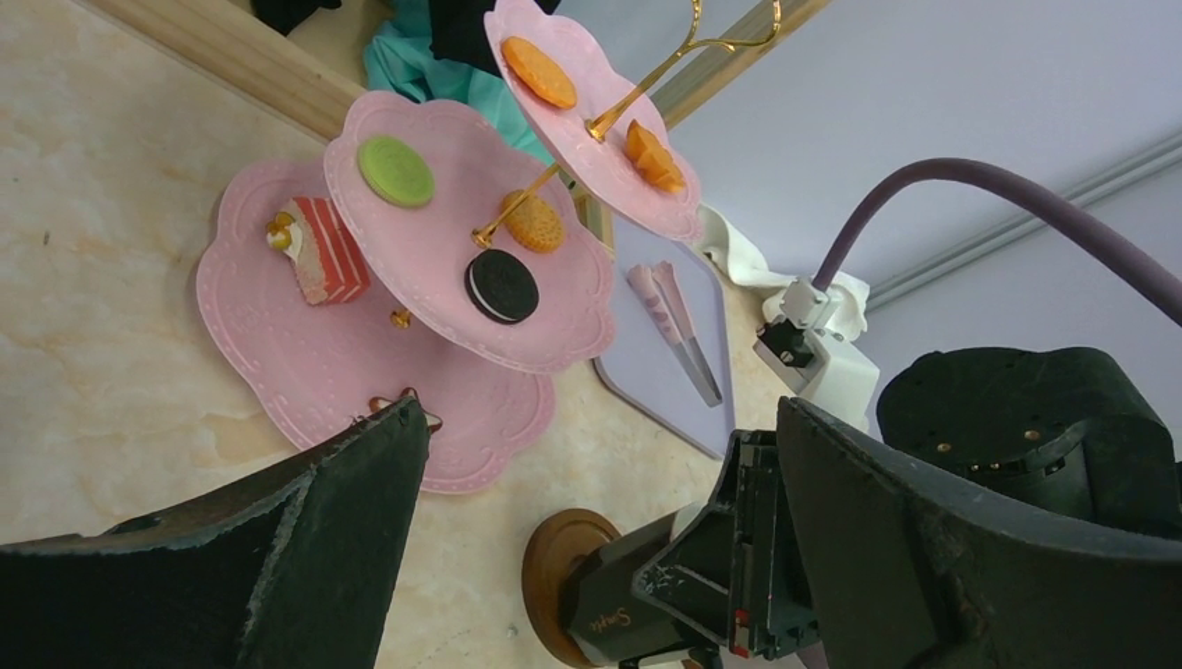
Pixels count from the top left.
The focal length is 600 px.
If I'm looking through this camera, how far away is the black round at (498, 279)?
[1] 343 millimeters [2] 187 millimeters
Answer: 1
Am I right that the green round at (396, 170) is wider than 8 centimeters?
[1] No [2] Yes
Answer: 1
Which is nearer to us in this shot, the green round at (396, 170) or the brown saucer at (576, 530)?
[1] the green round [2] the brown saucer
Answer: 1
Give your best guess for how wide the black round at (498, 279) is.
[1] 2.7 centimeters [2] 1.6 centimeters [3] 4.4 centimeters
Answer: 3
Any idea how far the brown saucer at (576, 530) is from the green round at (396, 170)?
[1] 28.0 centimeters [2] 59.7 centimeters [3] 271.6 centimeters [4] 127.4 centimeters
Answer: 1
